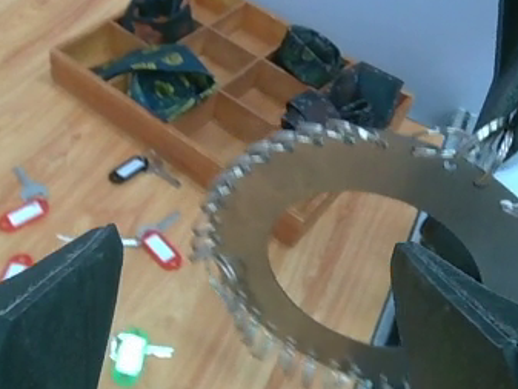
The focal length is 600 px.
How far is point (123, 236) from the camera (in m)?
0.585
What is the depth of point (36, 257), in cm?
55.2
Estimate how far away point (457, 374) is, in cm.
10.0
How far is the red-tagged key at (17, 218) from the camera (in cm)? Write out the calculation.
True span ≈ 4.7 cm
Edges: (0, 227), (47, 204)
Apparent span = √((47 − 0)² + (227 − 204)²) = 52 px
Distance from the camera = focal length × true span / apparent span = 600 × 4.7 / 52 = 54.2 cm
